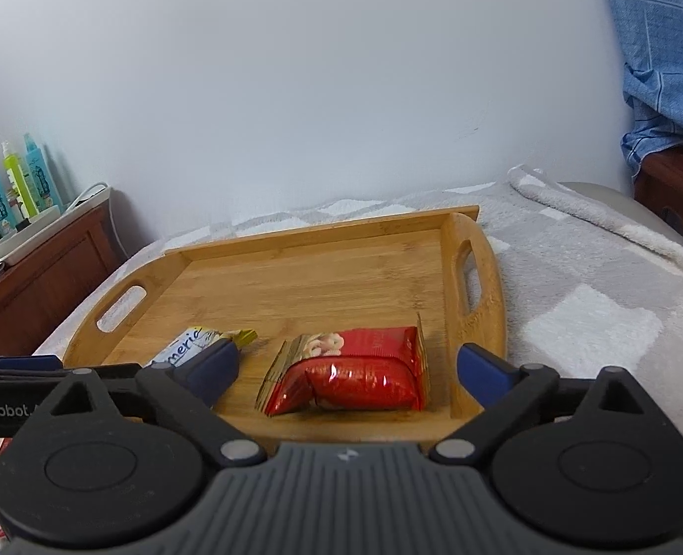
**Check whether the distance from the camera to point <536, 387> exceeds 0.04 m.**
yep

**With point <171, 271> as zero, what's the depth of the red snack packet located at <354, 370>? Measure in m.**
-0.233 m

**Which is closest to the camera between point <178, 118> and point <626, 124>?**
point <626, 124>

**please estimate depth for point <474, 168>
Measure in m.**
0.526 m

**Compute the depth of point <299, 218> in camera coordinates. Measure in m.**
0.545 m

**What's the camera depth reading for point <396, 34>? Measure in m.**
0.439 m

